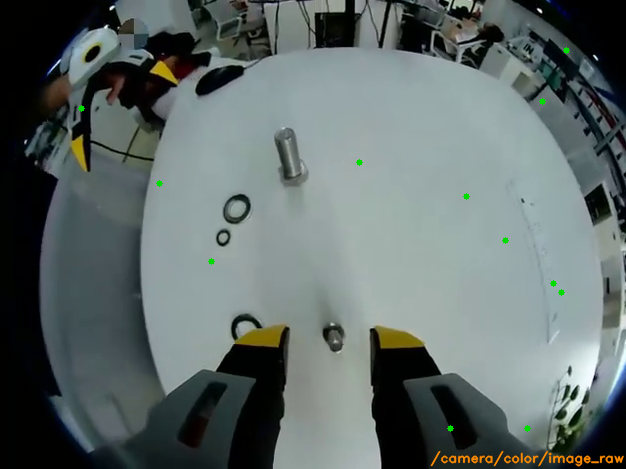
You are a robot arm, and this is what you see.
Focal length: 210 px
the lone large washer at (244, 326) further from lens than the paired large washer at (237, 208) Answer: No.
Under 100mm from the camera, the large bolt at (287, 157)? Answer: No.
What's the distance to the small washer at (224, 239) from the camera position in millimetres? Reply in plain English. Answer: The camera is 205mm from the small washer at (224, 239).
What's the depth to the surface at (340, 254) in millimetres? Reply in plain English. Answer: Approximately 197mm.
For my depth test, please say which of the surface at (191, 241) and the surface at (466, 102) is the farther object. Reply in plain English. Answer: The farther one is the surface at (466, 102).
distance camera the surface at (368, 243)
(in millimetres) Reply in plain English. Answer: Around 200mm.
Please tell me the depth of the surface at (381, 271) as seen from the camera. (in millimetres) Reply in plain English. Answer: Close to 192mm.
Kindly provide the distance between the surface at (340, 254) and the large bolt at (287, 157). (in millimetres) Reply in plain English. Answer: I'd say 105mm.
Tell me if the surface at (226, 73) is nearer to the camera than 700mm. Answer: Yes.
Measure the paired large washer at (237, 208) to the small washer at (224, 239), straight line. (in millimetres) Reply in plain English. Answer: About 36mm.
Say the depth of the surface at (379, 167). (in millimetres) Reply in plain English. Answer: 227mm or so.
